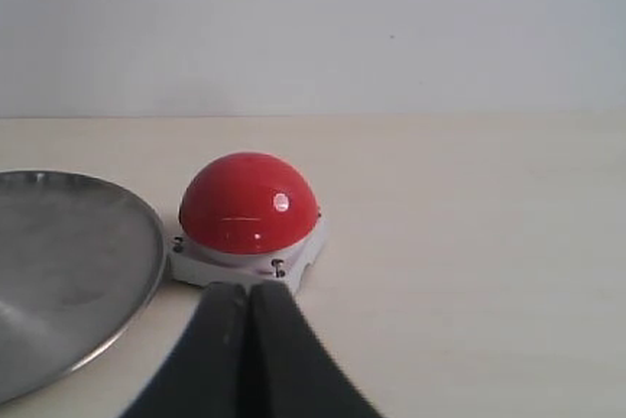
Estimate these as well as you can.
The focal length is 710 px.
Find: distance between gripper tips and the button near x=249, y=200. The button near x=249, y=200 is 33.1 cm away.
